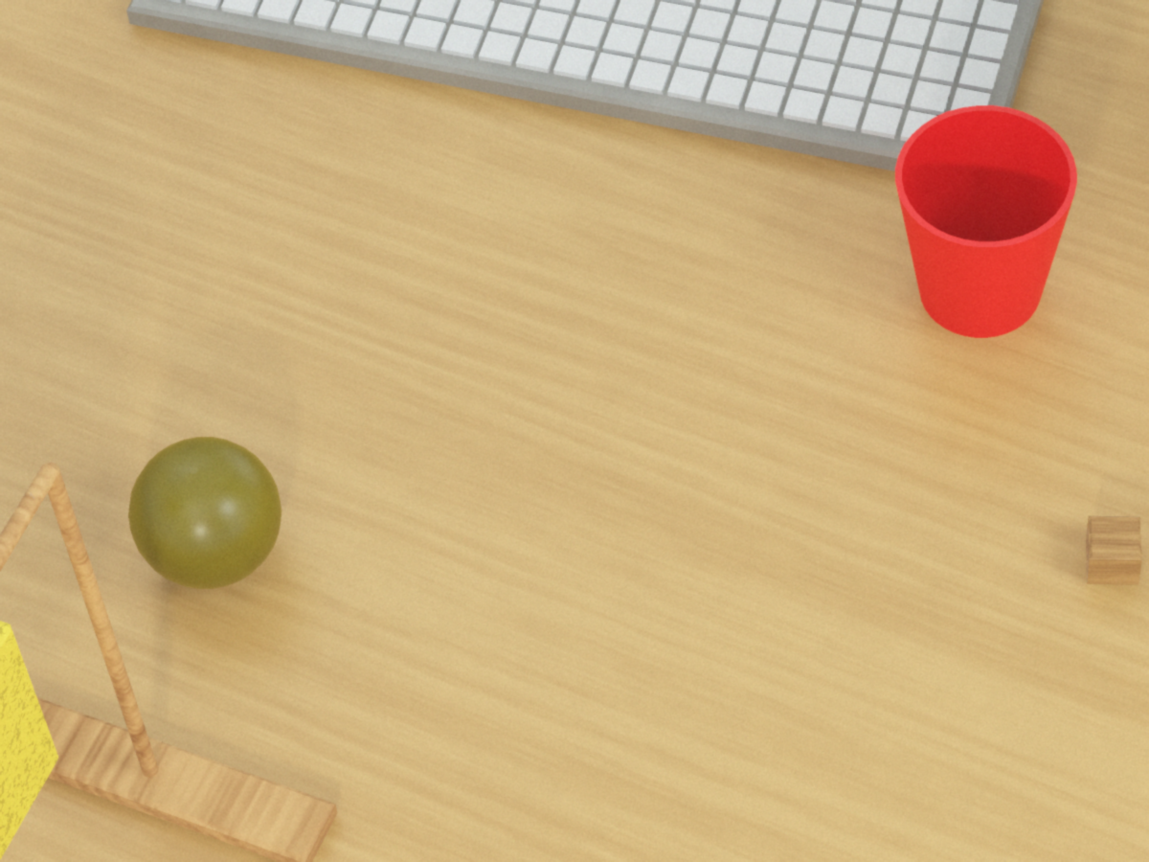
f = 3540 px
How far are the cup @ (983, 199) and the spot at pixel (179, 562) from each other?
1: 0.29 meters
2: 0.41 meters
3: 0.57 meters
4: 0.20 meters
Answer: 2
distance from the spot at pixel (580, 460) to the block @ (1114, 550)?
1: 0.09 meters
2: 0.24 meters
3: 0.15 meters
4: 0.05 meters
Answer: 2
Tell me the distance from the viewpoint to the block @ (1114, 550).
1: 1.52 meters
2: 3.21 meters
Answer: 1
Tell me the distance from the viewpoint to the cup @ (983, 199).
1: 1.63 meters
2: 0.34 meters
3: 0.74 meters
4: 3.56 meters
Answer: 1
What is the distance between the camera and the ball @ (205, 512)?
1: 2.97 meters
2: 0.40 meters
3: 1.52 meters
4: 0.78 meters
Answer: 3
